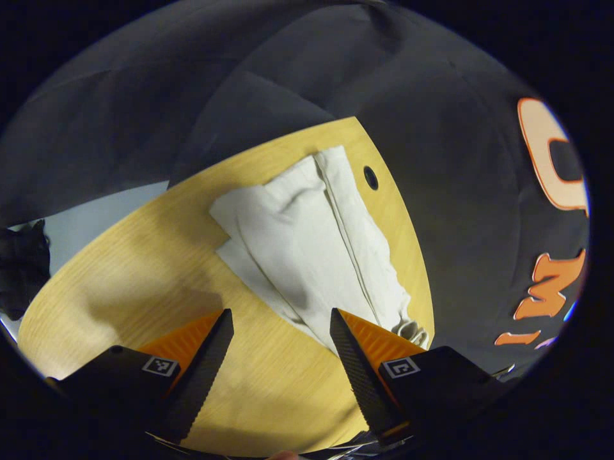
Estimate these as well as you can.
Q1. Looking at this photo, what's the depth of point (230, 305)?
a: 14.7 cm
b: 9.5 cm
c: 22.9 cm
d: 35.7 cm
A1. a

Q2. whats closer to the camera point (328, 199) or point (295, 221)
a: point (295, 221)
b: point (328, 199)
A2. a

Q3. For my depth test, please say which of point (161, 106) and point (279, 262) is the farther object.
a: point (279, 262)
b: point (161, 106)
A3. b

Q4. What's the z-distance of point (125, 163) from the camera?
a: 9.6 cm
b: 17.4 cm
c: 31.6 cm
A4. c

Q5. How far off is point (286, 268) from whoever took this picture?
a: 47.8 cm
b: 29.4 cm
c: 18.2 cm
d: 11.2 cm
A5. c

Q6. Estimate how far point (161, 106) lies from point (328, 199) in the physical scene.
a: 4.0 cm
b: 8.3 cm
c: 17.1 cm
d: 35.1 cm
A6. d

